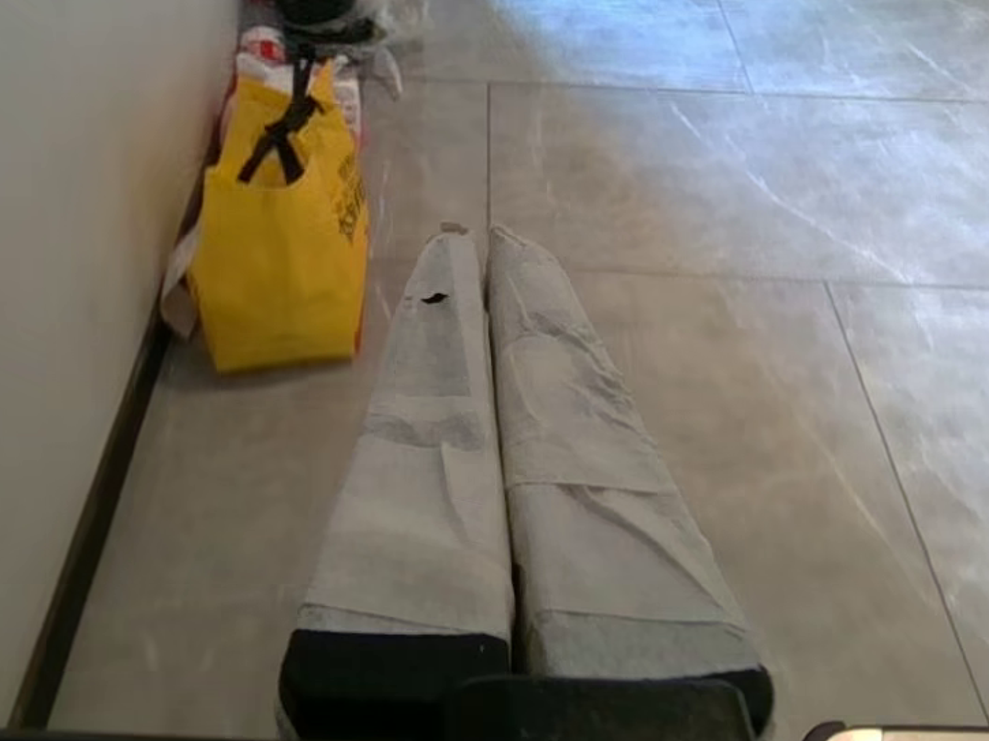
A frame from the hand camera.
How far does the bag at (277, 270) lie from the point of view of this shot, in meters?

0.865m.

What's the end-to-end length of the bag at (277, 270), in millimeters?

308mm.

